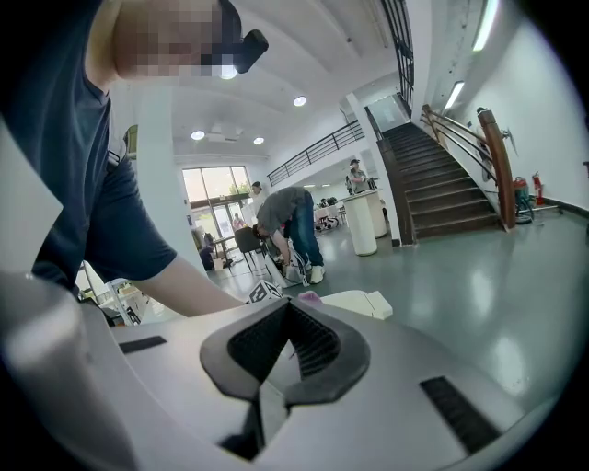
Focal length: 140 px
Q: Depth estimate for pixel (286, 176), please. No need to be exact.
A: 23 feet
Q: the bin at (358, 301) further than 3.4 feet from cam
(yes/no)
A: no
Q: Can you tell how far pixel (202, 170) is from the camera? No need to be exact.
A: 18 feet
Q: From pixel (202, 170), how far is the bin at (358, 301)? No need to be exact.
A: 25 feet
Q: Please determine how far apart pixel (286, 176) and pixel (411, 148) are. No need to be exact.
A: 19 feet
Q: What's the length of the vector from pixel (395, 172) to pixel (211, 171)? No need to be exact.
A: 24 feet
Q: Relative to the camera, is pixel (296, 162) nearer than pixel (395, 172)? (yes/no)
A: no
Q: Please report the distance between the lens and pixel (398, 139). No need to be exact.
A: 10 feet
